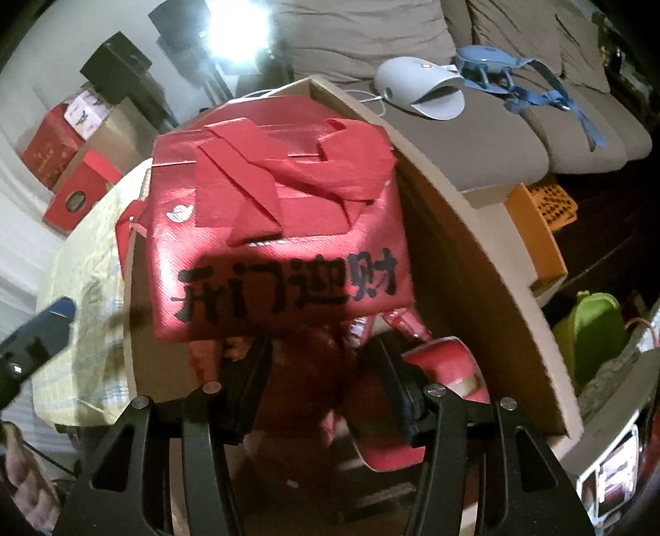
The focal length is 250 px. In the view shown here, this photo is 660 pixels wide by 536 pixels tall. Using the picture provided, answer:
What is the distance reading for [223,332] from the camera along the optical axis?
0.378ft

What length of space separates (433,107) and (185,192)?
55.2cm

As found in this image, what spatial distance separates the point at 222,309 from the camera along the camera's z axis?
11.5cm

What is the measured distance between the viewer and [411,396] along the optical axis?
0.071 metres

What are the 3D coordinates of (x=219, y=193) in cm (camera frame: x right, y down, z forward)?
(-5.1, -4.0, 11.4)

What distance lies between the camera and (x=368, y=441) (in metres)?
0.111

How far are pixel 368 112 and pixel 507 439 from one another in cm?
21.7

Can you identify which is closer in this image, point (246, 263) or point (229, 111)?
point (246, 263)

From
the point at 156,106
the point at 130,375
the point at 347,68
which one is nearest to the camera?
the point at 130,375

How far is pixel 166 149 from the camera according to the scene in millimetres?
110

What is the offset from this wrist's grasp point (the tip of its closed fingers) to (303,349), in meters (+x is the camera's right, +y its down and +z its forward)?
(-0.013, 0.008, 0.016)

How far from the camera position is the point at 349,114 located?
187mm

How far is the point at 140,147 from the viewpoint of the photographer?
1.999 ft

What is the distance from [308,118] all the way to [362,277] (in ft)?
0.351

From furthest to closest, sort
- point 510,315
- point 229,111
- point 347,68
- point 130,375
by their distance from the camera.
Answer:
point 347,68, point 229,111, point 130,375, point 510,315

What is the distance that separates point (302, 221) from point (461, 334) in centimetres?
13.7

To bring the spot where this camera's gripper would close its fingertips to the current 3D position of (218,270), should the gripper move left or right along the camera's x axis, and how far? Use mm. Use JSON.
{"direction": "left", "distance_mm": 51}

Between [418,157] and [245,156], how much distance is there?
0.103 metres

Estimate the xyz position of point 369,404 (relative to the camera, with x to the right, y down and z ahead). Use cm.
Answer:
(2.4, 6.9, 12.1)

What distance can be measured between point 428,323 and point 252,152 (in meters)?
0.179

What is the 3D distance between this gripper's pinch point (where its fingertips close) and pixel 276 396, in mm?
48

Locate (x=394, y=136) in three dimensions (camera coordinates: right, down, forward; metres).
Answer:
(0.049, -0.095, 0.152)

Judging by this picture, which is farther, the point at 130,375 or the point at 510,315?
the point at 130,375

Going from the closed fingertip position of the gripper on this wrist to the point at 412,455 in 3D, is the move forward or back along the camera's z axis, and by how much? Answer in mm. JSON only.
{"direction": "back", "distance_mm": 26}

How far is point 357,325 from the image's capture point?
0.195 metres

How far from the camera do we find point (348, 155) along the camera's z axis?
122mm
